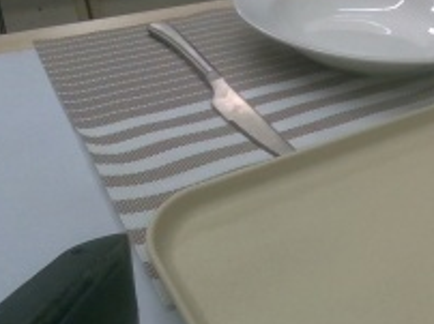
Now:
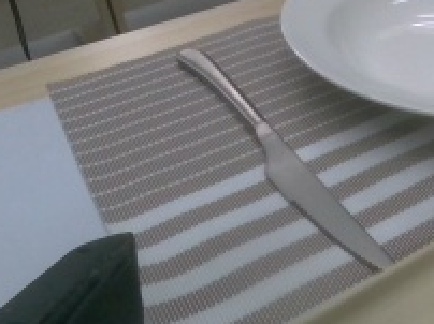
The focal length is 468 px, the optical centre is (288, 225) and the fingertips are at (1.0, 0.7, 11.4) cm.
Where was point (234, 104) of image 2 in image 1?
[192, 60]
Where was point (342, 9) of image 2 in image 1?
out of view
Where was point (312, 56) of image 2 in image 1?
[255, 20]
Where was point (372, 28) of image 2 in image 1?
[310, 15]
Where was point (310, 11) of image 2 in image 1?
out of view
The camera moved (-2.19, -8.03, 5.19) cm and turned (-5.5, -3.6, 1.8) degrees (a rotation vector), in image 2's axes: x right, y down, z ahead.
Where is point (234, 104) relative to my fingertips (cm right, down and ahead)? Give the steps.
Match in image 1: (192, 60)
Lens distortion: small
Corrected for the turn = (192, 60) rotated by (5.5, 3.6, -1.8) degrees = (213, 13)
Disparity in y = 13 - 104 = -91 px
Pixels from centre = 13 - 225 = -212 px
Depth = (focal length * move down - pixels from centre * move ahead) / disparity = (468 * (-8.03) - (-212) * 5.19) / (-91) = (-3758.04 - (-1100.28)) / (-91) = -2657.76 / (-91) = 29.2 cm
Right of the camera = (x - centre x) * depth / focal length = (234 - 288) * 29.2 / 468 = -3.4 cm
Down from the camera = (y - centre y) * depth / focal length = (104 - 225) * 29.2 / 468 = -7.5 cm
Offset = (right, down, depth) - fingertips = (-3.4, -7.5, 29.2) - (1.0, 0.7, 11.4) = (-4.4, -8.2, 17.8) cm
Would the fingertips close on that exact spot? no
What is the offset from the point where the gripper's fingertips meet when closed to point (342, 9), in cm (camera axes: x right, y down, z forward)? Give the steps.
Match in image 1: out of view, so can't triangulate
Depth by eye: about 31.8 cm
Right of the camera = (x - centre x) * depth / focal length = (342 - 288) * 31.8 / 468 = 3.7 cm
Down from the camera = (y - centre y) * depth / focal length = (9 - 225) * 31.8 / 468 = -14.7 cm
Offset = (right, down, depth) - fingertips = (3.7, -14.7, 31.8) - (1.0, 0.7, 11.4) = (2.7, -15.4, 20.4) cm
Would the fingertips close on that exact spot? no
